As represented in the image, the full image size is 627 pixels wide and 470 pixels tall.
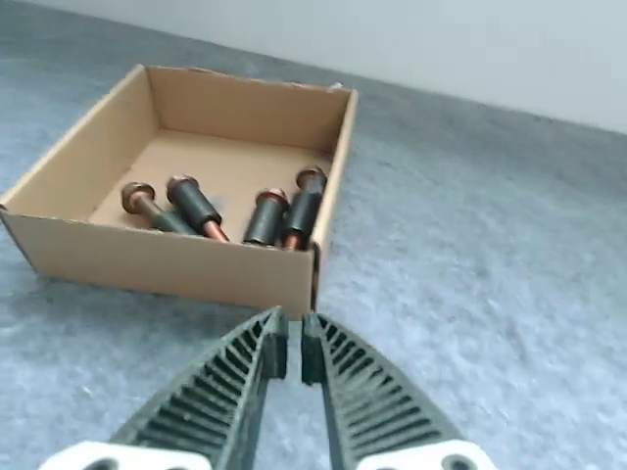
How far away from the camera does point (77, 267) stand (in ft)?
0.73

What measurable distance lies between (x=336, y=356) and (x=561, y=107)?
14.47 inches

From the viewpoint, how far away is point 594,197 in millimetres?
310

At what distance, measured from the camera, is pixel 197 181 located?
275 millimetres

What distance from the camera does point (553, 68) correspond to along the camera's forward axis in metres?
0.36

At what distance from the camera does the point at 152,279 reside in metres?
0.22

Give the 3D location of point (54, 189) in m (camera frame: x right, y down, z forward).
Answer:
(-0.144, -0.024, 0.236)

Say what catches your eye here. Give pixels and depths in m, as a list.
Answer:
- sleeved bolts (197, 206): 0.255 m
- pale wall (471, 49): 0.379 m

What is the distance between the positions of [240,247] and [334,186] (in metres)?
0.06

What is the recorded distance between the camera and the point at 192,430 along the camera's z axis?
8.1cm

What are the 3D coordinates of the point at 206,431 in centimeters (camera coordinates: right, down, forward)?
(-2.2, 3.6, 8.2)

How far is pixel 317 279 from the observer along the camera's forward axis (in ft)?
0.68

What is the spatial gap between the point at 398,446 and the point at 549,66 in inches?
14.83

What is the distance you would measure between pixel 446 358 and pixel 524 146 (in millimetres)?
215

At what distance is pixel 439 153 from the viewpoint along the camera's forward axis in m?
0.34

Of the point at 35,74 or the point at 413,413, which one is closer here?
the point at 413,413

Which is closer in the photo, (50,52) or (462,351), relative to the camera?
(462,351)

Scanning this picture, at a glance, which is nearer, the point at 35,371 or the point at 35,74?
the point at 35,371
